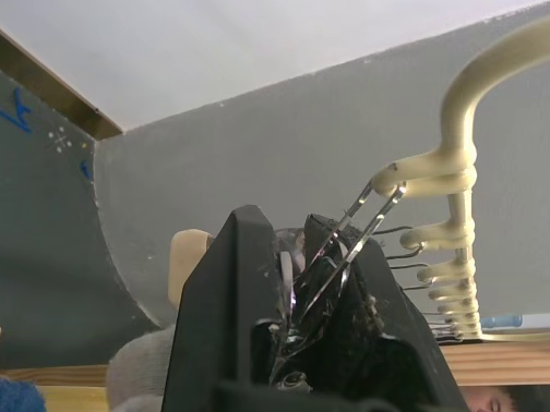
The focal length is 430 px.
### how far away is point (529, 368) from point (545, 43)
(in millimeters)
481 mm

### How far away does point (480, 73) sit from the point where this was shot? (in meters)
0.078 m

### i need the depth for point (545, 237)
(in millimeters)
711 mm

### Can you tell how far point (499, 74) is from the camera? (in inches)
3.1 in

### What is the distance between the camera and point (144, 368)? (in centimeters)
9.2 cm

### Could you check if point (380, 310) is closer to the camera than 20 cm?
yes

